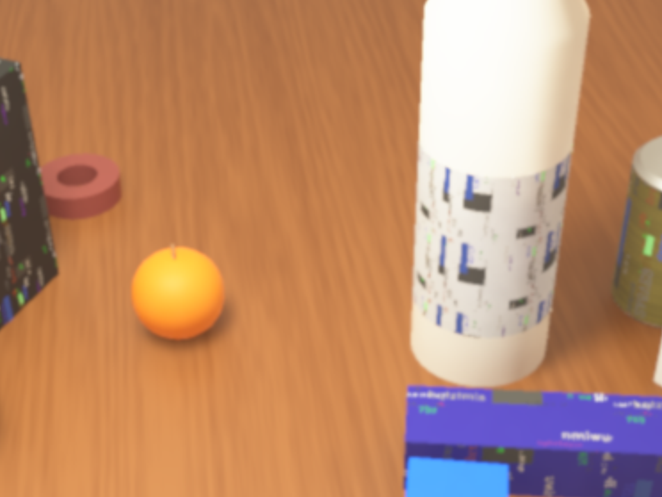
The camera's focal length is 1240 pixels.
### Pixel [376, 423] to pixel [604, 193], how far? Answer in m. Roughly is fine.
0.32 m

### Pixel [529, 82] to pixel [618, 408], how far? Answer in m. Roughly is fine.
0.19 m

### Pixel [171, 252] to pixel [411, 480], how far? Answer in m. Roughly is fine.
0.25 m

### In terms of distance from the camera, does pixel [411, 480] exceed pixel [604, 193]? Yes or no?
no

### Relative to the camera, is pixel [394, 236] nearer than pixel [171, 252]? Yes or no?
no

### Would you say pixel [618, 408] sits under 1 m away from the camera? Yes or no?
yes

